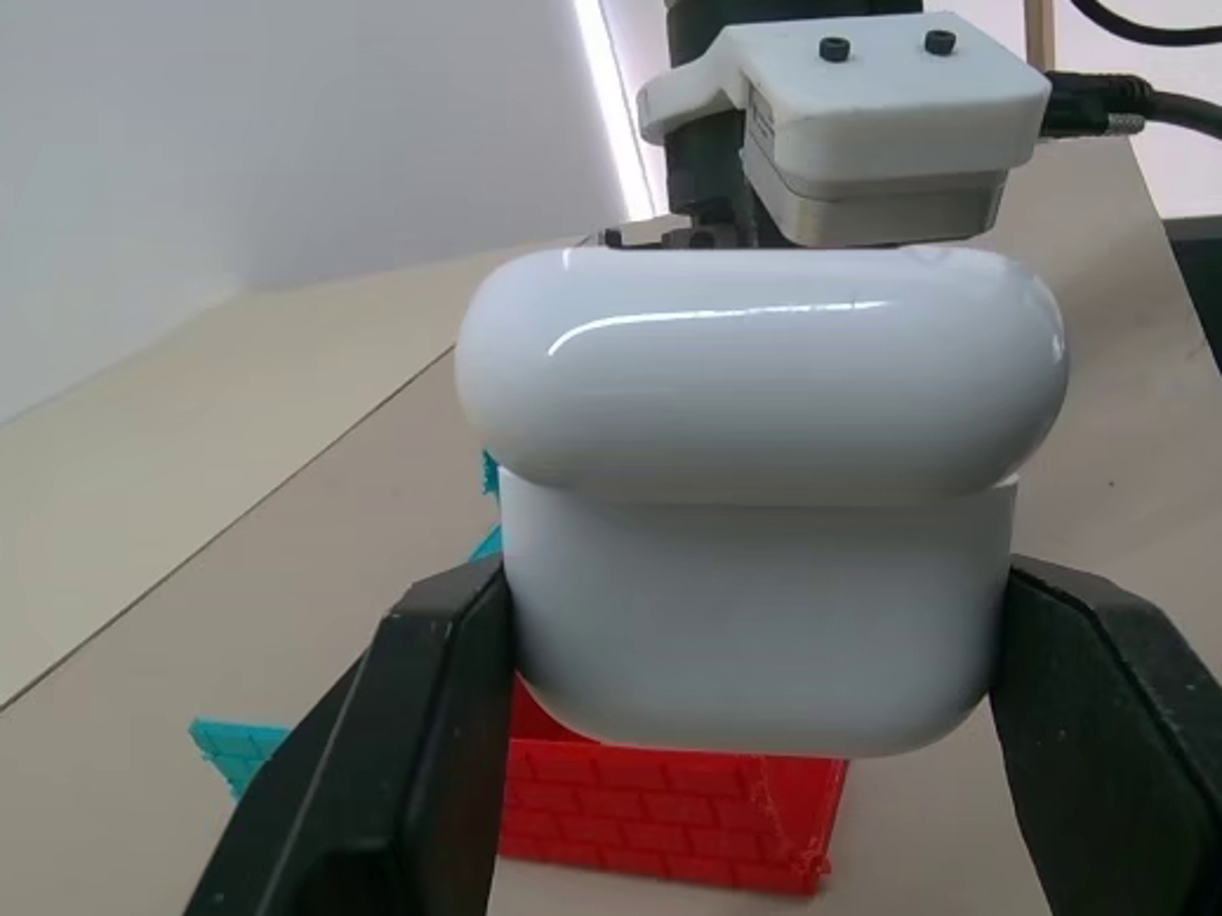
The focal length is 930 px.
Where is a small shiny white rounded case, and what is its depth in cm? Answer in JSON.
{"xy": [759, 450], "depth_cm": 7.5}
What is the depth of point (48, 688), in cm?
31.6
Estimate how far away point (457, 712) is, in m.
0.074
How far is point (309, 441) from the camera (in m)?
0.467
